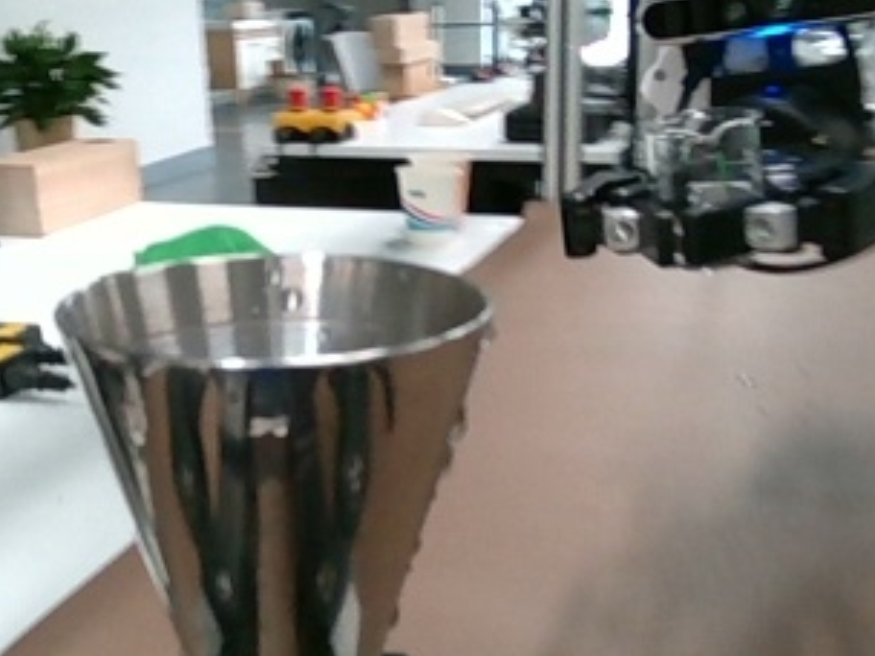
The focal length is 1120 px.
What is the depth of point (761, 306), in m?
0.959
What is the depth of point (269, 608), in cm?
11.4
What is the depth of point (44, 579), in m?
0.562
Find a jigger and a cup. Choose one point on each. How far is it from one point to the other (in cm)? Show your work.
Jigger: at (274, 395), depth ≈ 10.3 cm
Cup: at (433, 179), depth ≈ 125.6 cm
Gap in the image plane ≈ 19.9 cm
Depth gap = 125.6 - 10.3 = 115.3 cm
Straight-line distance = √(gap in the image plane² + depth gap²) = √(19.9² + 115.3²) = 117.0 cm
